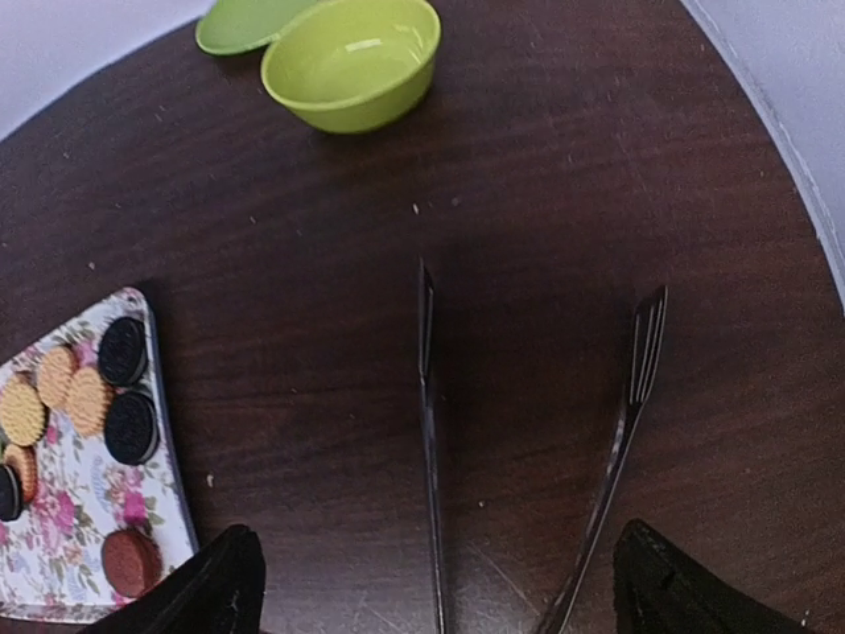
Prompt: which direction should the gripper slide sideways so it gets farther from the floral tray @ (93, 495)?
(1) right
(2) left
Response: 1

Prompt: In the image, which vertical direction moves the gripper toward the dark red cookie @ (130, 554)?
(1) down
(2) up
Response: 1

Prompt: Horizontal centring check: should the dark red cookie @ (130, 554) move left or right, with the camera held still?
(1) right
(2) left
Response: 1

Prompt: In the camera view, which horizontal direction from the black cookie @ (122, 357) is the gripper in?
(1) left
(2) right
Response: 2

Prompt: Picture-wise, does getting the floral tray @ (93, 495) to the black cookie @ (122, 357) require moving it down or up?
(1) up
(2) down
Response: 1

